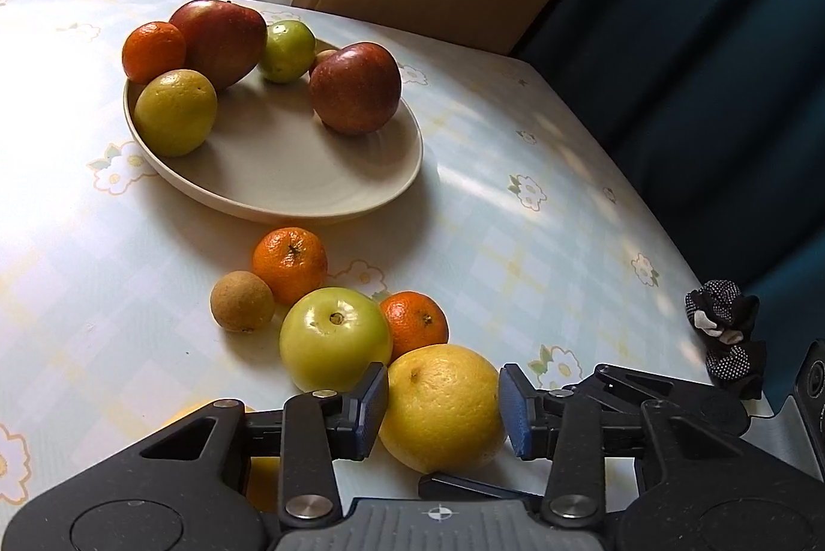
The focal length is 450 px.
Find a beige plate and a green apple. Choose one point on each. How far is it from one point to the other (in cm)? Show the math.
Beige plate: pixel (267, 163), depth ≈ 24.5 cm
Green apple: pixel (334, 331), depth ≈ 16.4 cm
Difference in the image plane ≈ 10.6 cm
Depth difference = 24.5 - 16.4 = 8.1 cm
Distance = sqrt(difference in the image plane^2 + depth difference^2) = sqrt(10.6^2 + 8.1^2) = 13.3 cm
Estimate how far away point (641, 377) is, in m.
0.21
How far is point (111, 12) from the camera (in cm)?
24.8
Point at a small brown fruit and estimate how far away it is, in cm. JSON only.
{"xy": [240, 298], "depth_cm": 17.1}
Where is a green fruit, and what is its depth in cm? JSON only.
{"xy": [174, 115], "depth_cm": 18.3}
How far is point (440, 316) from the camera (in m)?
0.21
